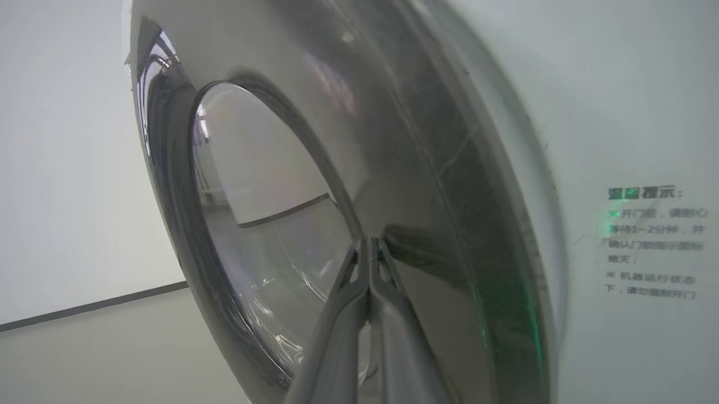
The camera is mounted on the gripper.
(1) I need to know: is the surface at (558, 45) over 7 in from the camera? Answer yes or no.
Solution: no
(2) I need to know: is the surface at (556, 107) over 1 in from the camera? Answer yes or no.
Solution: yes
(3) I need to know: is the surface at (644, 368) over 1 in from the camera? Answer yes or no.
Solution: yes
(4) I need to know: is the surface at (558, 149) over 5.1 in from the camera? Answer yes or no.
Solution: no
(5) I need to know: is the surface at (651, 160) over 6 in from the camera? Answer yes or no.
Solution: no
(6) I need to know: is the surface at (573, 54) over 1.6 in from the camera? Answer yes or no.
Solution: yes
